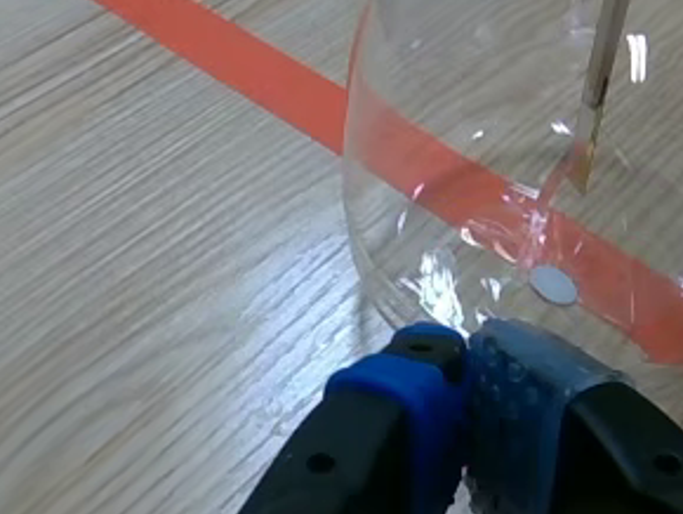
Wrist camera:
- Is the flask at (608, 95) less than 9.8 inches from the camera?
- yep
- Is the distance from the camera to pixel (130, 55) greater than the distance to pixel (378, 86)?
- yep
- In terms of distance to the camera, which is greater: pixel (194, 15) or pixel (213, 465)?
- pixel (194, 15)
- Okay, how far behind pixel (264, 496) does pixel (283, 189) sit (inches)?
- 5.7 inches
- Estimate the distance between the camera and pixel (55, 121). In inches, please.
- 9.9 inches
